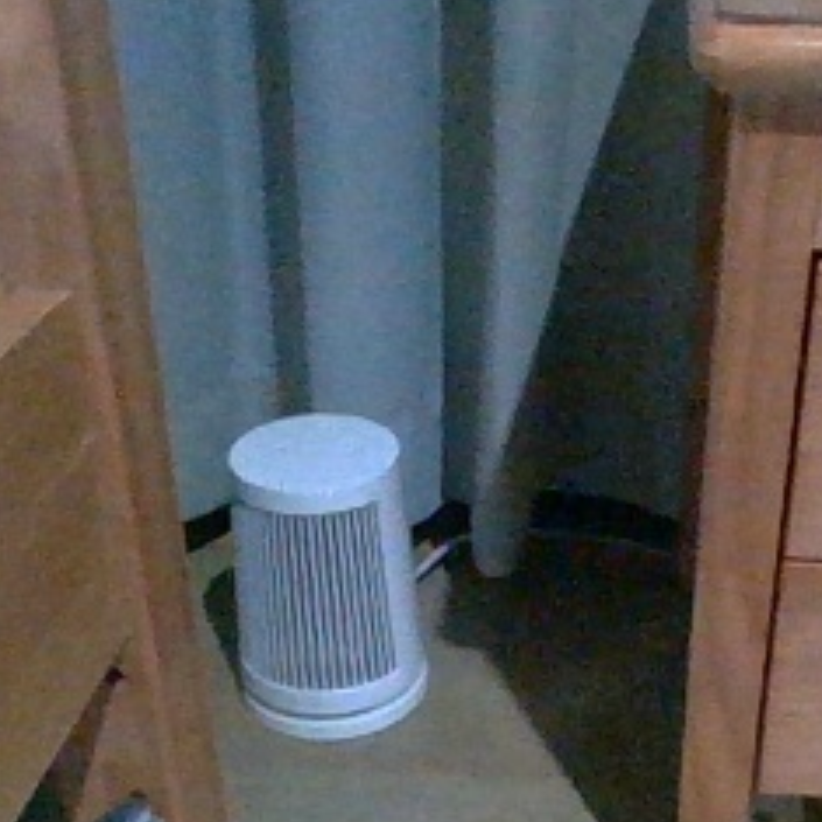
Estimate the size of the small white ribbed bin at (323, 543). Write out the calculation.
True size ≈ 21.3 cm
Edges: (302, 416), (342, 736)
Apparent size = √((342 − 302)² + (736 − 416)²) = 322 px
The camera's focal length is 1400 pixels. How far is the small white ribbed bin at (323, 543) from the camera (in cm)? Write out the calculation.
Depth = focal length × true size ÷ apparent size = 1400 × 21.3 ÷ 322 = 92.6 cm
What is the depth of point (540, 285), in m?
0.968
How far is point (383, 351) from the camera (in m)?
0.974
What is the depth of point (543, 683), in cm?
100.5
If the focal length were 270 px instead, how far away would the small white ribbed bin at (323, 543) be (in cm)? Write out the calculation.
Depth = focal length × true size ÷ apparent size = 270 × 21.3 ÷ 322 = 17.9 cm
